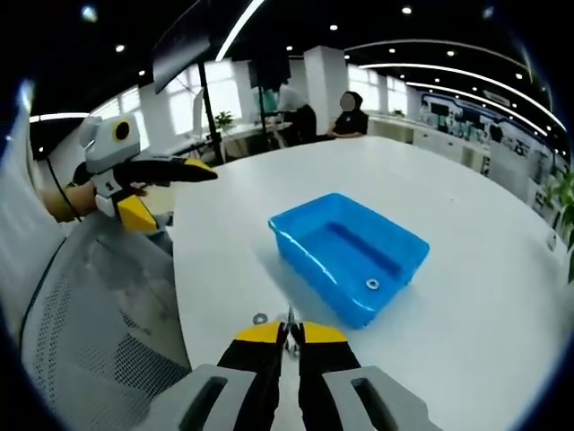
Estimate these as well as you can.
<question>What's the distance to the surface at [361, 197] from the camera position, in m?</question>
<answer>0.380 m</answer>
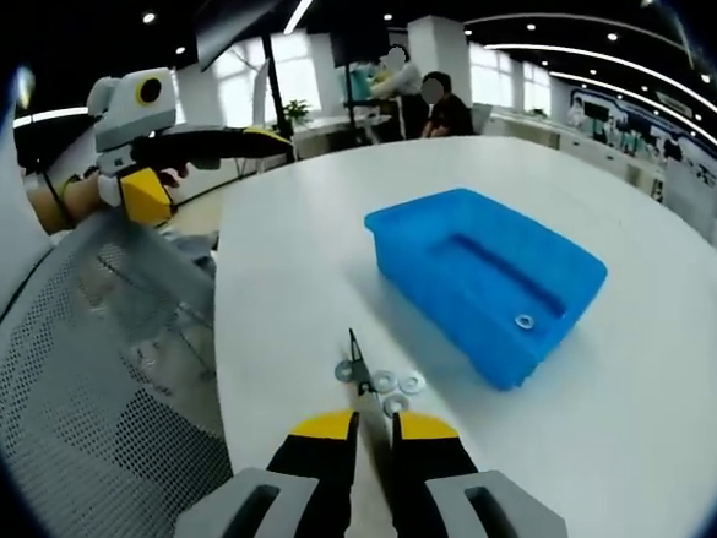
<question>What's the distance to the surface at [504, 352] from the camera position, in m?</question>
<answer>0.114 m</answer>
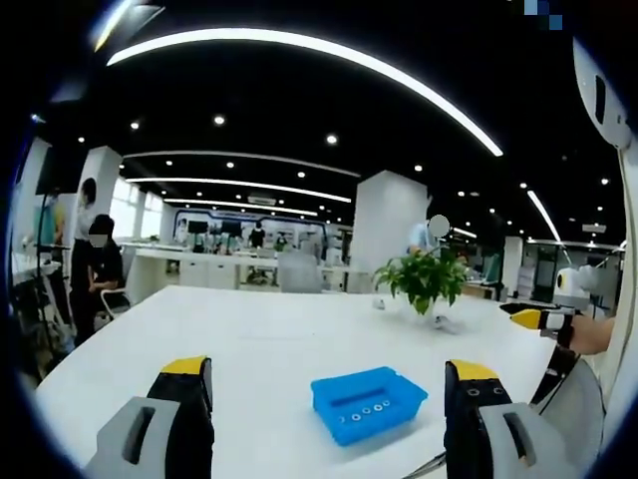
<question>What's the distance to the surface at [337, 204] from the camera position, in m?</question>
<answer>5.275 m</answer>
